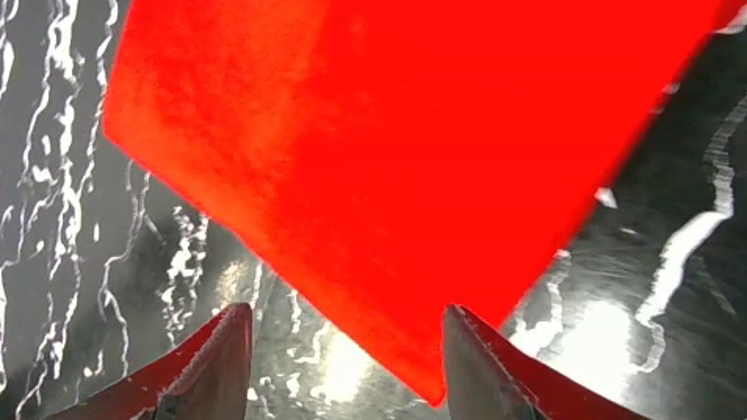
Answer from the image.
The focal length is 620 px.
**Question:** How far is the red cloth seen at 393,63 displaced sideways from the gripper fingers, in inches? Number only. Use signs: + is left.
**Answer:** -0.7

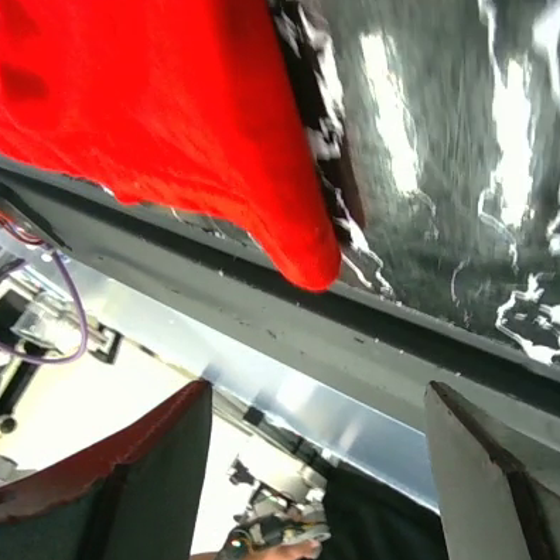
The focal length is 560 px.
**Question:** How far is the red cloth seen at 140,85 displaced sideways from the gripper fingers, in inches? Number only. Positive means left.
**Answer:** 1.8

